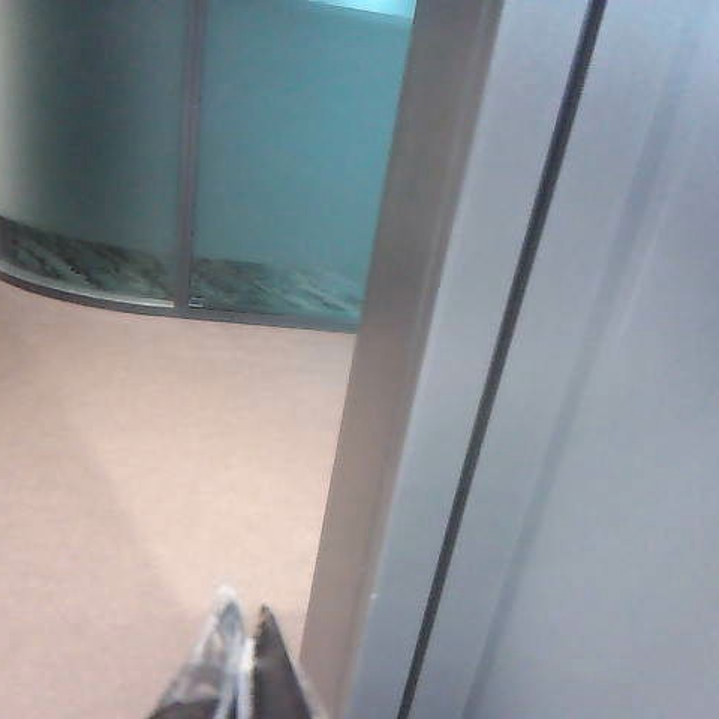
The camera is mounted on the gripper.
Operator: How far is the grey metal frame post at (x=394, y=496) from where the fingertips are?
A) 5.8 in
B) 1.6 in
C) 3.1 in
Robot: A) 5.8 in
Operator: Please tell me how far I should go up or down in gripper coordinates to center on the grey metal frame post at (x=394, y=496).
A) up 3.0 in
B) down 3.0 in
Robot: B) down 3.0 in
